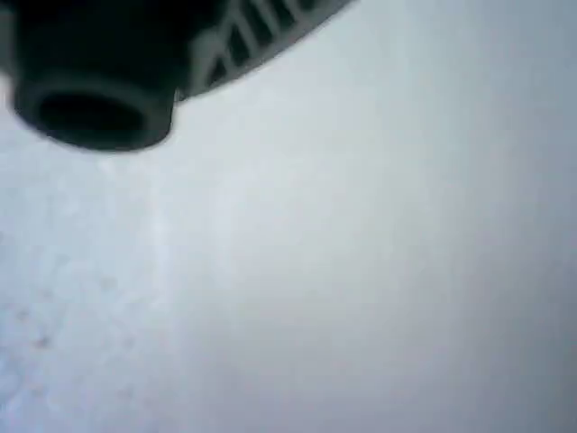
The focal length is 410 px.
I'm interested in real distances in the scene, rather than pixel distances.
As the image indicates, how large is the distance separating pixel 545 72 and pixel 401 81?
68 millimetres

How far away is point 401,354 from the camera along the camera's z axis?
0.779ft

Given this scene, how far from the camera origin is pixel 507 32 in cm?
19.1

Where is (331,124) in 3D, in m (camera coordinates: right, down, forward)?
(0.017, -0.047, 0.205)

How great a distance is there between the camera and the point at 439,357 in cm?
23.7

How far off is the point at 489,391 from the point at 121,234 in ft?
0.759

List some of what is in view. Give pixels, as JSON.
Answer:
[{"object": "black sleeve", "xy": [91, 90]}]

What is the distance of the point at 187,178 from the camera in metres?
0.217

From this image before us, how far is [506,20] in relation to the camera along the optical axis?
19.0 cm

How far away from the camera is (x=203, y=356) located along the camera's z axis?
245 mm

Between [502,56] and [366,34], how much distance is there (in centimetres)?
6.5

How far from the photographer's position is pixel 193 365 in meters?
0.247

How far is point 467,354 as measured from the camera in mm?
235

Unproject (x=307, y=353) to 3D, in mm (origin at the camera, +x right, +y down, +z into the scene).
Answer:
(6, 80, 240)

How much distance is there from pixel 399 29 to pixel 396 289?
13.3 centimetres
